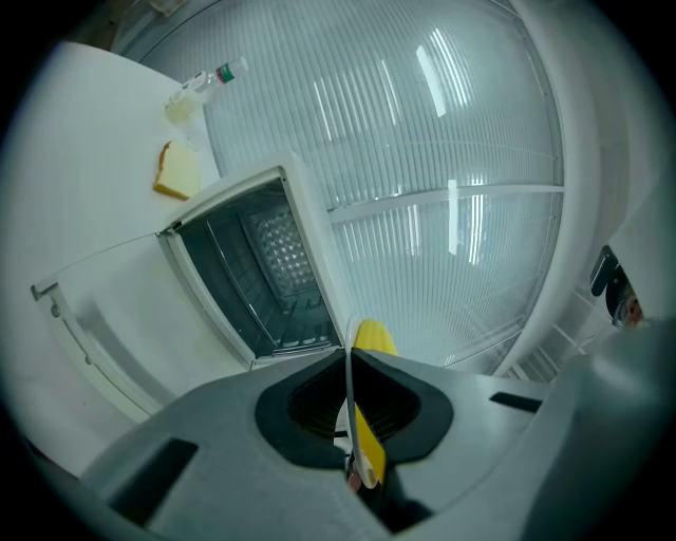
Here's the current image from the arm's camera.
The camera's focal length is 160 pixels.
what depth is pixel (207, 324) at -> about 265 mm
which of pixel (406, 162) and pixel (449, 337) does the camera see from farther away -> pixel (449, 337)
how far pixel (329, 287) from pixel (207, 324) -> about 273 mm
